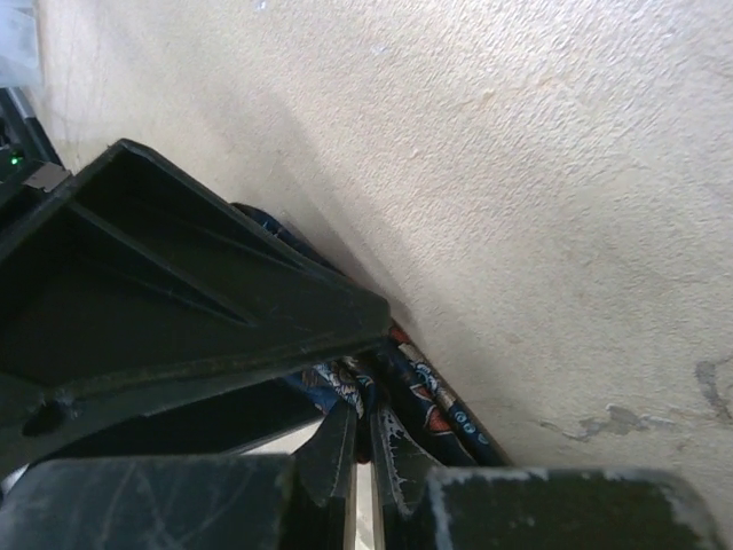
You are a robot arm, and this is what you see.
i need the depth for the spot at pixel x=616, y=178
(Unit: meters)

0.09 meters from the camera.

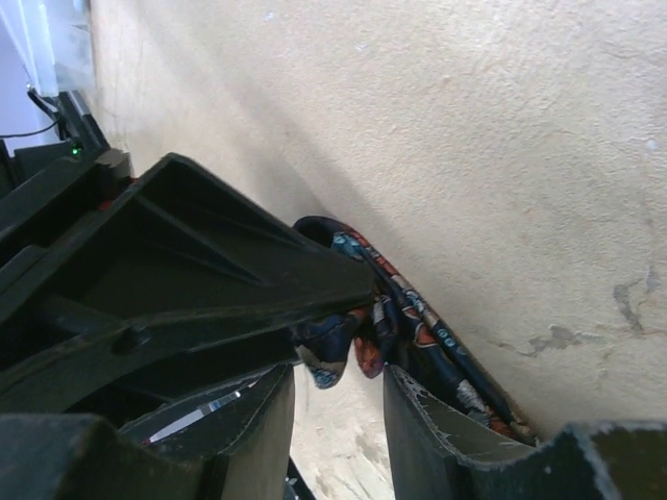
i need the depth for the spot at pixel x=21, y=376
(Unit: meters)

0.09 meters from the camera.

